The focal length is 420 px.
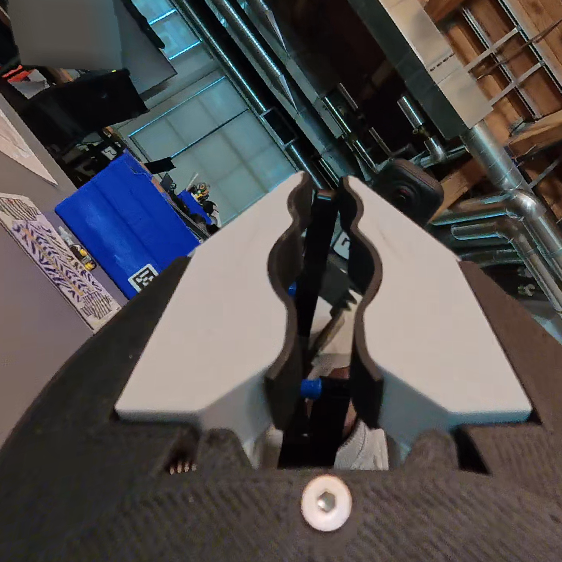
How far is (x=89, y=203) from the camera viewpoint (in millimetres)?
501

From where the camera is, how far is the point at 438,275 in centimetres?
8.8

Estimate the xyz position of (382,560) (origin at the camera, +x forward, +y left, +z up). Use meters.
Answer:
(0.050, -0.012, -0.030)

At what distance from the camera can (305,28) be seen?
177.58 inches

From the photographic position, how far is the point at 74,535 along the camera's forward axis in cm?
5.6

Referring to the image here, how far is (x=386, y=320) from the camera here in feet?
0.261

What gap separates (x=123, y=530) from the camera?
0.056 metres

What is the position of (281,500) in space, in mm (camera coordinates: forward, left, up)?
(55, -1, -25)

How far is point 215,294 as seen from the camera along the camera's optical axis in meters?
0.089

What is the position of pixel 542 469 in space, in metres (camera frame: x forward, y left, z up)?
(0.058, -0.037, -0.025)

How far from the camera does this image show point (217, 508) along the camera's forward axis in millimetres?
56

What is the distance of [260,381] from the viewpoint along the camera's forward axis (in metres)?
0.073
